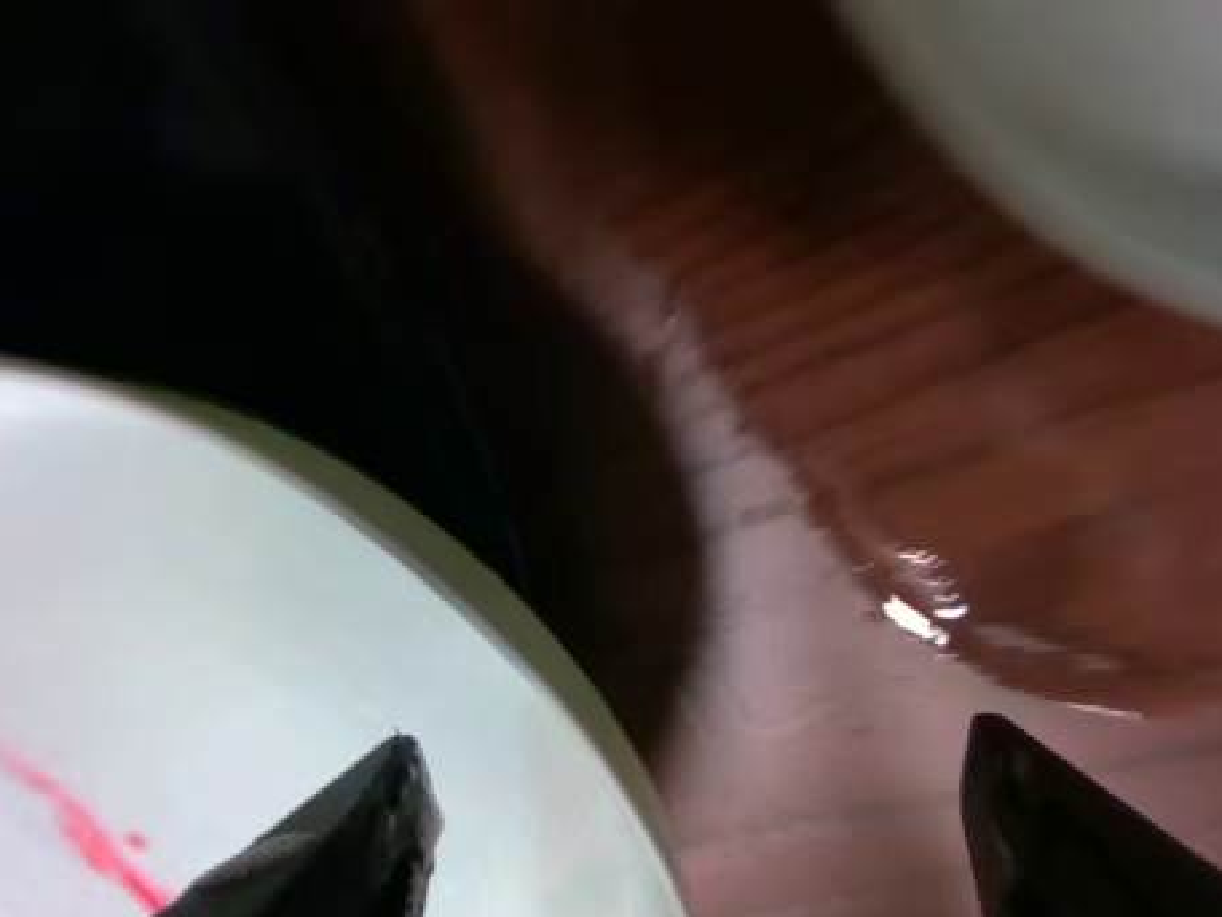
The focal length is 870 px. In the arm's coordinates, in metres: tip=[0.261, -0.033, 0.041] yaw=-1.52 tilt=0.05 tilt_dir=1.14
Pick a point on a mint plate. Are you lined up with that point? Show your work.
Mint plate: at (143, 618)
Going straight down, the gripper lands at: (690, 558)
Error right in the picture ~ -0.097 m
Error up in the picture ~ -0.013 m
Picture right, in the arm's axes = (cos(yaw), sin(yaw)) = (cos(-1.52), sin(-1.52)) = (0.051, -0.999)
Picture up, in the arm's axes = (-sin(yaw), cos(yaw)) = (0.999, 0.051)
Move = error right * picture right + error up * picture up = -0.097 * (0.051, -0.999) + (-0.013) * (0.999, 0.051) = (-0.018, 0.096) m
New position = tip + move = (0.261, -0.033) + (-0.018, 0.096) = (0.243, 0.063) m
Distance to move = sqrt((-0.018)**2 + 0.096**2) = 0.098 m
Lined up (within 0.02 m)? 0.098 >= 0.02, so no
